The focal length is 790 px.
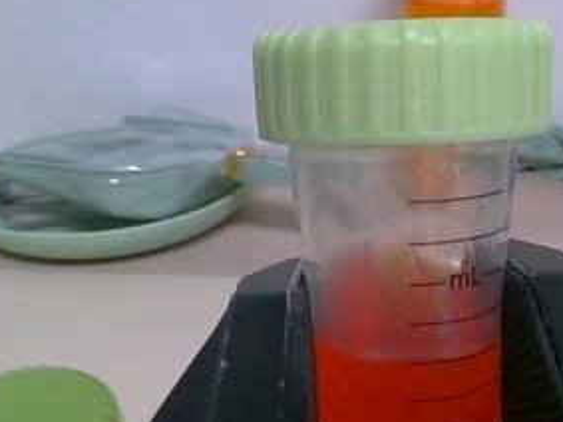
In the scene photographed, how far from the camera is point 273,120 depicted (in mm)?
85

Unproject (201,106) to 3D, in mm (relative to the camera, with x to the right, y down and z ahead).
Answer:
(-58, -77, 601)

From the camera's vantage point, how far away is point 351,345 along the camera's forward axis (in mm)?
89

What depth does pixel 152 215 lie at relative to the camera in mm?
454

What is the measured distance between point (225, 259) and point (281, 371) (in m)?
0.39

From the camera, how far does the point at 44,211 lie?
47.9 centimetres

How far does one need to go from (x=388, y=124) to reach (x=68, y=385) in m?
0.09

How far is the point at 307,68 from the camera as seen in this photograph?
79 millimetres

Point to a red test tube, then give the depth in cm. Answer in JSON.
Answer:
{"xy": [406, 397], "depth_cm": 8.7}

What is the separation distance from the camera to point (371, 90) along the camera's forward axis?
0.08 m

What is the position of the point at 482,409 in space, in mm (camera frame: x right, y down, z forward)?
(24, 23, 89)

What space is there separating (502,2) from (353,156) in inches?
17.01

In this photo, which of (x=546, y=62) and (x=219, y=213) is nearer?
(x=546, y=62)

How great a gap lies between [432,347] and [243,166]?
37.9cm

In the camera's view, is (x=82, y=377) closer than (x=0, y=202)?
Yes

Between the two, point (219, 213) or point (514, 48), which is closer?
point (514, 48)

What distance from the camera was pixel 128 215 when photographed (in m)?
0.45

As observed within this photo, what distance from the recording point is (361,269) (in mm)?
85
